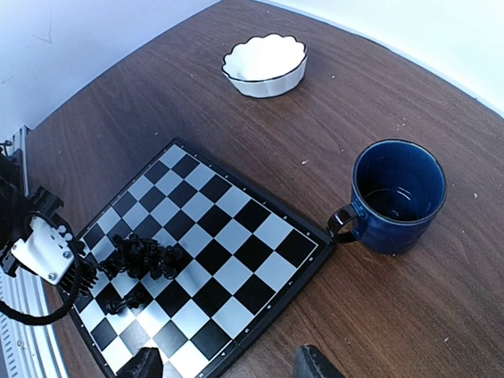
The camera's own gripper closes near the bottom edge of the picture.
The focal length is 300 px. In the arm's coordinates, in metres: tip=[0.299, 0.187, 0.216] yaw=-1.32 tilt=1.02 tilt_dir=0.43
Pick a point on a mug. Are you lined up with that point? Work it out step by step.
Mug: pixel (398, 178)
Spot straight below the gripper: (288, 370)
Gap right in the image ≈ 0.141 m
Gap up in the image ≈ 0.167 m
Image right, in the arm's axes = (cos(yaw), sin(yaw)) = (cos(-1.32), sin(-1.32)) = (0.248, -0.969)
Image up, in the arm's axes = (-sin(yaw), cos(yaw)) = (0.969, 0.248)
Move = gap right · image right + gap up · image up = 0.141 · (0.248, -0.969) + 0.167 · (0.969, 0.248) = (0.197, -0.095) m
Goal = tip + move = (0.299, 0.187) + (0.197, -0.095) = (0.496, 0.092) m
Length of the move = √(0.197² + (-0.095)²) = 0.219 m
Lined up (within 0.02 m)? 0.219 ≥ 0.02, so no
